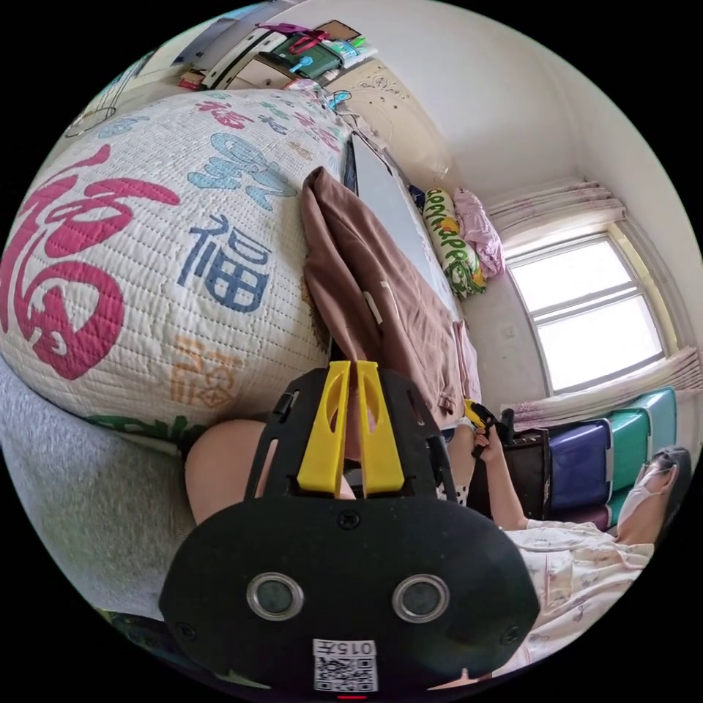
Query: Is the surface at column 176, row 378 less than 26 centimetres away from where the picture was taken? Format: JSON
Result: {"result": true}
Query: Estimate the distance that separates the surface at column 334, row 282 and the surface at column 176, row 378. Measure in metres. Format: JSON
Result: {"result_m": 0.238}
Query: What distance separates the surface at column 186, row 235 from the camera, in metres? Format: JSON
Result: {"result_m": 0.149}
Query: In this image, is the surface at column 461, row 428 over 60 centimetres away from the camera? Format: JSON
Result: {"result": true}
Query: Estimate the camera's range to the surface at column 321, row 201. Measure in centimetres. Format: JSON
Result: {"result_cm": 33.6}
